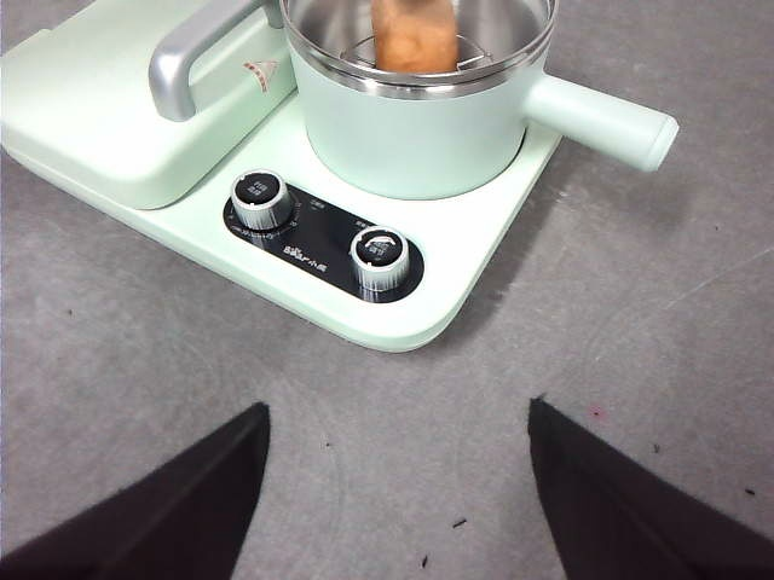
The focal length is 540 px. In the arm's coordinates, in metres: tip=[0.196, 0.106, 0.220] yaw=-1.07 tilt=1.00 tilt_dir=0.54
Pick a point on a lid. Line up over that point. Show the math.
Lid: pixel (85, 123)
Spot straight below the gripper: (417, 572)
Error right in the image ≈ -0.200 m
Error up in the image ≈ 0.231 m
Image right, in the arm's axes = (cos(yaw), sin(yaw)) = (cos(-1.07), sin(-1.07)) = (0.480, -0.877)
Image up, in the arm's axes = (-sin(yaw), cos(yaw)) = (0.877, 0.480)
Move = error right * image right + error up * image up = -0.200 * (0.480, -0.877) + 0.231 * (0.877, 0.480) = (0.107, 0.286) m
Goal = tip + move = (0.196, 0.106) + (0.107, 0.286) = (0.303, 0.392) m
Distance to move = sqrt(0.107^2 + 0.286^2) = 0.305 m
Lined up already (within 0.02 m)? 0.305 >= 0.02, so no
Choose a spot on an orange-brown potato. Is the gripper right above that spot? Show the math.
Orange-brown potato: pixel (415, 30)
Spot straight below the gripper: (417, 572)
Error right in the image ≈ 0.005 m
Error up in the image ≈ 0.254 m
Image right, in the arm's axes = (cos(yaw), sin(yaw)) = (cos(-1.07), sin(-1.07)) = (0.480, -0.877)
Image up, in the arm's axes = (-sin(yaw), cos(yaw)) = (0.877, 0.480)
Move = error right * image right + error up * image up = 0.005 * (0.480, -0.877) + 0.254 * (0.877, 0.480) = (0.225, 0.118) m
Goal = tip + move = (0.196, 0.106) + (0.225, 0.118) = (0.421, 0.224) m
Distance to move = sqrt(0.225^2 + 0.118^2) = 0.254 m
Lined up (within 0.02 m)? 0.254 >= 0.02, so no
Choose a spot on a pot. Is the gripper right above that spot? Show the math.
Pot: pixel (402, 135)
Spot straight below the gripper: (417, 572)
Error right in the image ≈ -0.004 m
Error up in the image ≈ 0.199 m
Image right, in the arm's axes = (cos(yaw), sin(yaw)) = (cos(-1.07), sin(-1.07)) = (0.480, -0.877)
Image up, in the arm's axes = (-sin(yaw), cos(yaw)) = (0.877, 0.480)
Move = error right * image right + error up * image up = -0.004 * (0.480, -0.877) + 0.199 * (0.877, 0.480) = (0.173, 0.099) m
Goal = tip + move = (0.196, 0.106) + (0.173, 0.099) = (0.369, 0.205) m
Distance to move = sqrt(0.173^2 + 0.099^2) = 0.199 m
Lined up (within 0.02 m)? 0.199 >= 0.02, so no
